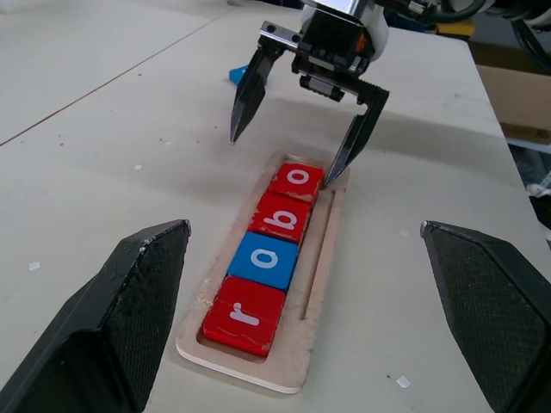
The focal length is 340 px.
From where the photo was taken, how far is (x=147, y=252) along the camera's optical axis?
0.237ft

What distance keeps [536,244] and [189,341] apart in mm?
227

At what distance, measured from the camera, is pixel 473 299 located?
0.08 meters

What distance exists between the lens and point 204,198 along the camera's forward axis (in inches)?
8.39

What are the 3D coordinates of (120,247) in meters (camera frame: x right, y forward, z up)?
(-0.033, 0.073, -0.008)

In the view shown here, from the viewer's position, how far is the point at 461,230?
0.285ft

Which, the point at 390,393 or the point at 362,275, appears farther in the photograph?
the point at 362,275

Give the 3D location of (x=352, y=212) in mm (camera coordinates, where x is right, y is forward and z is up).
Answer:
(51, 223, -3)

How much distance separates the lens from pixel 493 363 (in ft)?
0.23

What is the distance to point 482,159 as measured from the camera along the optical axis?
296 millimetres

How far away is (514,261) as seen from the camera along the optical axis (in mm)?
69

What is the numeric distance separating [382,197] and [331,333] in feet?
0.38

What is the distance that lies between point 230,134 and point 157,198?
2.96 inches

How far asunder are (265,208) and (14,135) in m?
0.19

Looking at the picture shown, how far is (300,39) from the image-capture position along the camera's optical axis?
0.22m

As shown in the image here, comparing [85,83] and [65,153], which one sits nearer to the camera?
[65,153]

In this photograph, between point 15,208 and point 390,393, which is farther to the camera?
point 15,208

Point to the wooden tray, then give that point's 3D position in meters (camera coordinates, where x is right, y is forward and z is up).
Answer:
(318, 283), at (0.023, 0.176, -0.039)
